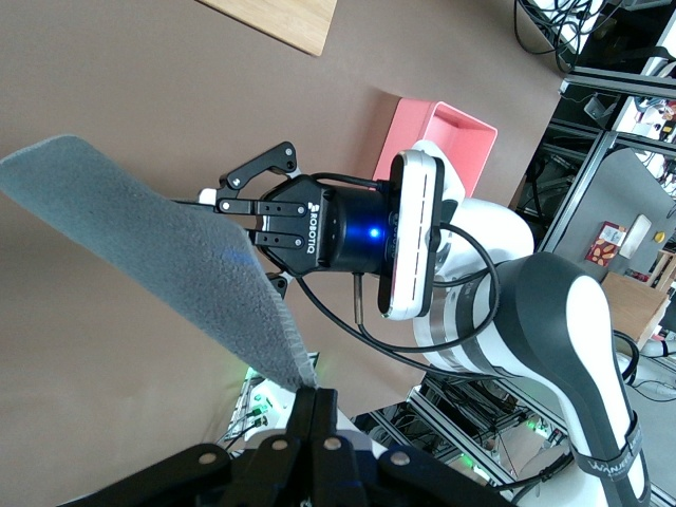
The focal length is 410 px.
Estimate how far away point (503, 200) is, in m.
1.33
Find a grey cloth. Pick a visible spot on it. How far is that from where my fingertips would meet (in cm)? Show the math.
Where the fingertips would meet: at (315, 412), depth ≈ 16.4 cm
Grey cloth: at (191, 256), depth ≈ 18.6 cm
Forward = object depth - fingertip depth = 18.6 - 16.4 = 2.2 cm
Right of the fingertips ≈ -5.8 cm
Down from the fingertips ≈ -6.3 cm
Distance = sqrt(forward^2 + right^2 + down^2) = sqrt(2.2^2 + (-5.8)^2 + (-6.3)^2) = 8.8 cm
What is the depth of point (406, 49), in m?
0.80
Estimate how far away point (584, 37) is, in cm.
118.9
